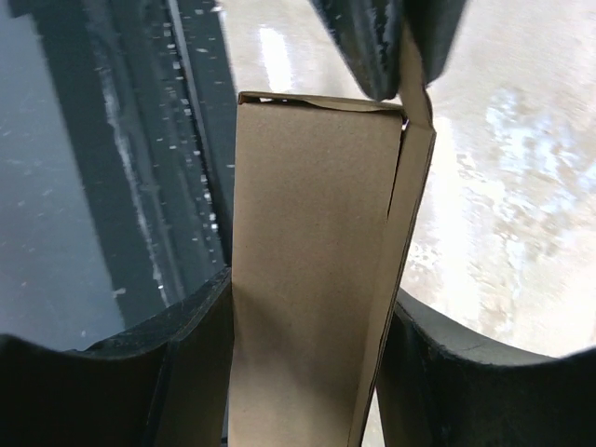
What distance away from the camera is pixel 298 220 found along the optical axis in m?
0.113

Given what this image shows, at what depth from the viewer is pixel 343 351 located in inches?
4.72

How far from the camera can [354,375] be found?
12.1 cm

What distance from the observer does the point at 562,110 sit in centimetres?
23.9

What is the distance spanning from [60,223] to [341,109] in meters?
0.315

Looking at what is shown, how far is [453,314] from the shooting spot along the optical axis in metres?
0.284

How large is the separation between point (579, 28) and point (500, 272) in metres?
0.166

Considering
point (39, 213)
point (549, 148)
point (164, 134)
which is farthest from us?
point (39, 213)

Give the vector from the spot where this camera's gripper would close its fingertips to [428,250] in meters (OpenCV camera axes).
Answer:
(0.095, -0.001, 0.127)

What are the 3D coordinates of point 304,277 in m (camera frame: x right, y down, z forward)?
(0.000, 0.015, 0.117)

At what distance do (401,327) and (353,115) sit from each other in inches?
2.30

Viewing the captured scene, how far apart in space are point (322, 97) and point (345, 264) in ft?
0.164

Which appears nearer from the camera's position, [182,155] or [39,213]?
[182,155]

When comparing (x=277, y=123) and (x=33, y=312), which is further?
(x=33, y=312)

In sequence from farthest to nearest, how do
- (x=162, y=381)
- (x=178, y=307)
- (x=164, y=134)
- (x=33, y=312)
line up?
(x=33, y=312)
(x=164, y=134)
(x=178, y=307)
(x=162, y=381)

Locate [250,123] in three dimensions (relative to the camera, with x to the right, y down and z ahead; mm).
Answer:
(-16, -31, 108)

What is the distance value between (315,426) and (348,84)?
219 mm

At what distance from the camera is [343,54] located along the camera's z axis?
86mm

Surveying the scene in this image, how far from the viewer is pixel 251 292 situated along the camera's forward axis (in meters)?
0.122

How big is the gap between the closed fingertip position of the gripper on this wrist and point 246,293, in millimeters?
32

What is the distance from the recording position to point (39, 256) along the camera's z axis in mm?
333

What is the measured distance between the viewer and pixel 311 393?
126 mm

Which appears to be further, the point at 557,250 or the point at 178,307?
the point at 557,250

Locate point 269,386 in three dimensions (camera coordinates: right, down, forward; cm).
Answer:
(-1.3, 5.6, 12.9)

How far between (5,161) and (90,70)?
0.119 meters

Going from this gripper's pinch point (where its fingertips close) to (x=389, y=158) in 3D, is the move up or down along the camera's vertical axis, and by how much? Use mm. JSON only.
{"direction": "up", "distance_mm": 38}

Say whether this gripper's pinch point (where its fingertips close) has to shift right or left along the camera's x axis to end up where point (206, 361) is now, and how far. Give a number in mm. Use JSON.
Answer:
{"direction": "left", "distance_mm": 25}
